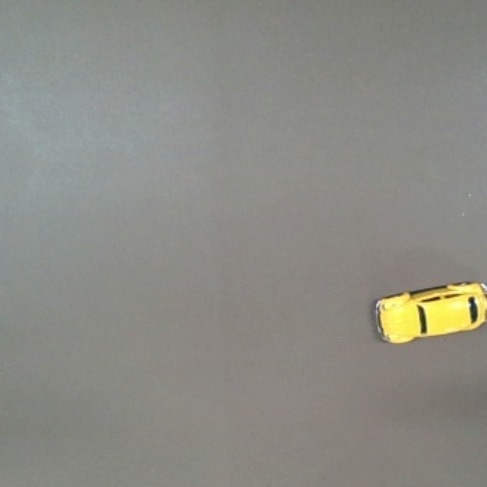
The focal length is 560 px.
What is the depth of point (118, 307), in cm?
57.6
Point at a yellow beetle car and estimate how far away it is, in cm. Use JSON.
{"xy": [444, 309], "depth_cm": 53.2}
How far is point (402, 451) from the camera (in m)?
0.60
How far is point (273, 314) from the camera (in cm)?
57.4
